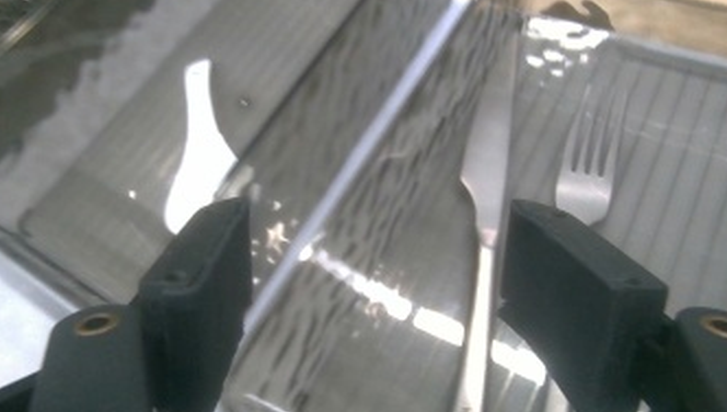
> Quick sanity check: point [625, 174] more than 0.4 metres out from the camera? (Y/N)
N
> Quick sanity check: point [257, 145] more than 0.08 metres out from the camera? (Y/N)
Y
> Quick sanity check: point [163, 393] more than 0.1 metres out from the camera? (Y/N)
N
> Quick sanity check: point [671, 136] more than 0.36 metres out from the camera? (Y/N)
N
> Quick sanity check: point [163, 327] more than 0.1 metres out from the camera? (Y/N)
N
